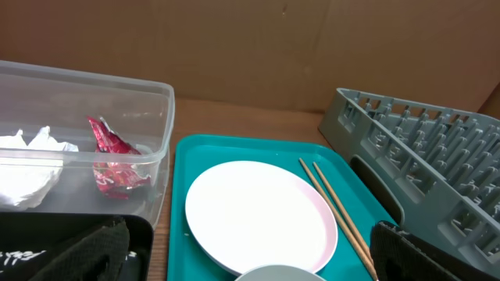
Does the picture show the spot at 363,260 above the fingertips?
No.

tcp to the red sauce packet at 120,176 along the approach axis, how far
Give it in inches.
4.6 inches more.

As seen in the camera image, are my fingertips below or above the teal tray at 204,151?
In the camera image, the fingertips are below the teal tray at 204,151.

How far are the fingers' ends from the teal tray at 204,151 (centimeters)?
It's 33.7 centimeters.

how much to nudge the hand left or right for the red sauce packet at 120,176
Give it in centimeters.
That's 11.5 centimeters left.

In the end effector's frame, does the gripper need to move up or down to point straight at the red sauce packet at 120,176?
Move the gripper down.

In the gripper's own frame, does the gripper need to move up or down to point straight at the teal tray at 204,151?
Move down.

